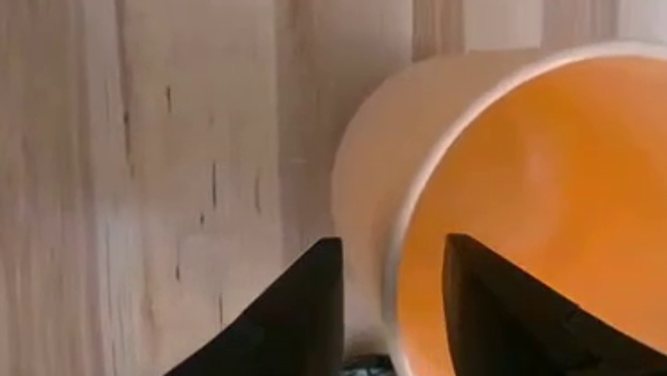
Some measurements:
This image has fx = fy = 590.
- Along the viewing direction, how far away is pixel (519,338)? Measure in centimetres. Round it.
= 7
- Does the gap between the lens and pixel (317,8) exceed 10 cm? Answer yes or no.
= yes
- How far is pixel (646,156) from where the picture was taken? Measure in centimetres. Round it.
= 15
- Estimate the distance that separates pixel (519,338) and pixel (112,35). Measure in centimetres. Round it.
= 15
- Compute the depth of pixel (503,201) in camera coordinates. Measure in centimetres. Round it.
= 19
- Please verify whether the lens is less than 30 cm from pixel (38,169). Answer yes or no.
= yes
